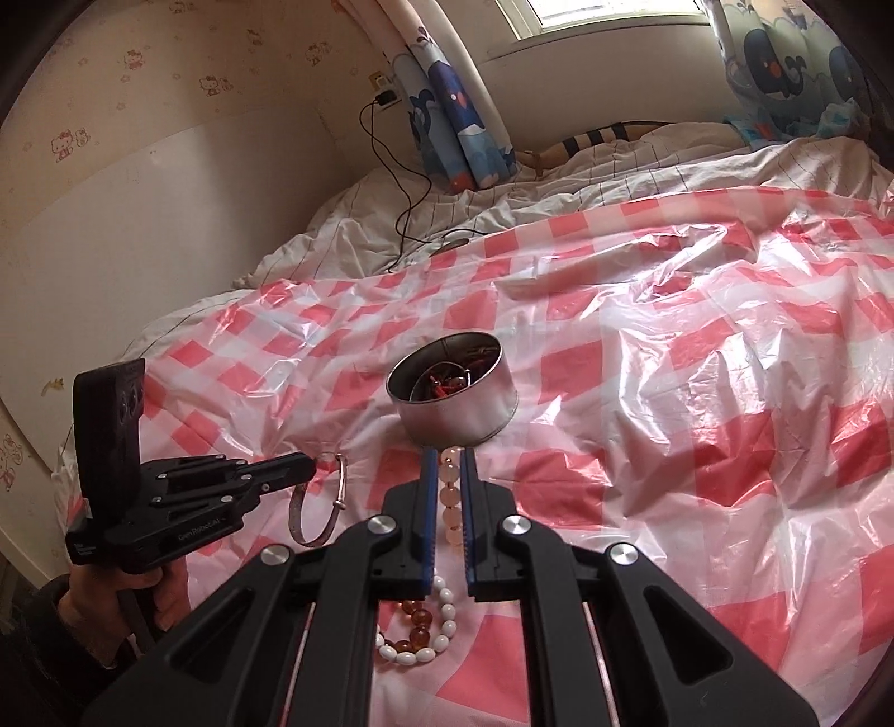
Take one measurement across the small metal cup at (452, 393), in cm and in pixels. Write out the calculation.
Physical size ≈ 9.0 cm
Endpoints: (402, 419), (508, 366)
Apparent size = √((508 - 402)² + (419 - 366)²) = 119 px
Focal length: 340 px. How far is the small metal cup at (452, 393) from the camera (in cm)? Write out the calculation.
Depth = focal length × physical size / apparent size = 340 × 9.0 / 119 = 25.7 cm
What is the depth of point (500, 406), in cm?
25.4
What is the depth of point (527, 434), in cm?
23.3
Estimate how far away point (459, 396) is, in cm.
23.5
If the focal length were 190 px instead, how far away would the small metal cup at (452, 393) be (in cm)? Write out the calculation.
Depth = focal length × physical size / apparent size = 190 × 9.0 / 119 = 14.4 cm
